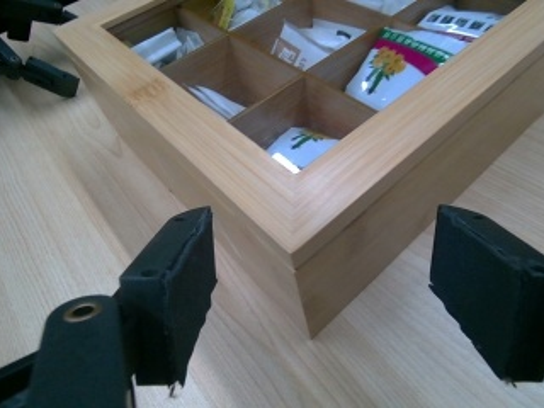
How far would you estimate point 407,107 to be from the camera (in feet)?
0.477

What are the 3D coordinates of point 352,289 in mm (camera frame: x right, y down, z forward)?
(40, 43, 182)

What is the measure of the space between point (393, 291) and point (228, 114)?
0.129 m

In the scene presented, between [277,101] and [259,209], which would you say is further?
[277,101]

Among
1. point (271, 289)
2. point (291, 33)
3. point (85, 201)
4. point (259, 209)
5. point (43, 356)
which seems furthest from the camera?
point (85, 201)

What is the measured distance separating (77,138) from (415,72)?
0.872 ft

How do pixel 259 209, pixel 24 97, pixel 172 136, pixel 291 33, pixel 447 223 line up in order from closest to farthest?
pixel 447 223
pixel 259 209
pixel 172 136
pixel 291 33
pixel 24 97

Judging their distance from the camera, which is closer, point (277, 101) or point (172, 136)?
point (172, 136)

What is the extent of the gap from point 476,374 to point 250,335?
0.353ft

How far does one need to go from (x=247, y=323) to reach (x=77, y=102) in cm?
27.1

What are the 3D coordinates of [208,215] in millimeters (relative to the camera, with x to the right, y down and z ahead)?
(-16, 3, 95)

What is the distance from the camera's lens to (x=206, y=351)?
0.189 metres

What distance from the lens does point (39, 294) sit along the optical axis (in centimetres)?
22.6

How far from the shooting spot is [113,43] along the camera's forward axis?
209 millimetres

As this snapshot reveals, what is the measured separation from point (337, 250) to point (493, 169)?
0.150 meters

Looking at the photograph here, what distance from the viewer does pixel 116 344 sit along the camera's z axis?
5.7 centimetres

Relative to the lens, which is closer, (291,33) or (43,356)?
(43,356)

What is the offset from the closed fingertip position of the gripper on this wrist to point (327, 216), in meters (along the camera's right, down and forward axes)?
(0.003, -0.002, 0.009)

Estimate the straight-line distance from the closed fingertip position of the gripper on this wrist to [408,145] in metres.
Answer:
0.050

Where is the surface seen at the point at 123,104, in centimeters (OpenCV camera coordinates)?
(-7.3, -4.9, 18.5)

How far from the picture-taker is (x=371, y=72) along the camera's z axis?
202 mm

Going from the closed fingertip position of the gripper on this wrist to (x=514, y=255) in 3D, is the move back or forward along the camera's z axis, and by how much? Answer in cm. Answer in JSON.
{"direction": "back", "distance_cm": 4.3}

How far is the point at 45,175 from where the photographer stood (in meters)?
0.290

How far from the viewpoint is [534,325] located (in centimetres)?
6.6

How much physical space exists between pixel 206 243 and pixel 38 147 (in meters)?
0.291

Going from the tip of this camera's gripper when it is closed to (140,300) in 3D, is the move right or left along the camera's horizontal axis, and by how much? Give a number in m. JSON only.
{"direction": "left", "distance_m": 0.039}

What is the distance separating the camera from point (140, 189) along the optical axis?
26.5cm
